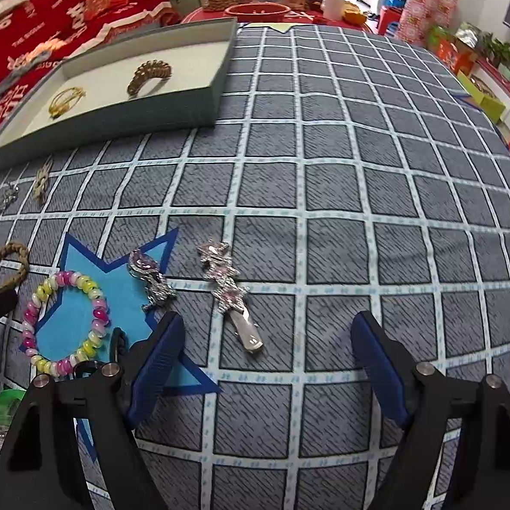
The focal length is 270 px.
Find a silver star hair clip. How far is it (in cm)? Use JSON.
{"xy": [215, 256], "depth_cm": 13.5}
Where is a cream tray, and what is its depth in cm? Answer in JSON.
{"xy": [196, 50], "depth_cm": 26.0}
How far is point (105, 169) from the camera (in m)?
0.170
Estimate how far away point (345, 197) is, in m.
0.155
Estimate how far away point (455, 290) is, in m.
0.126
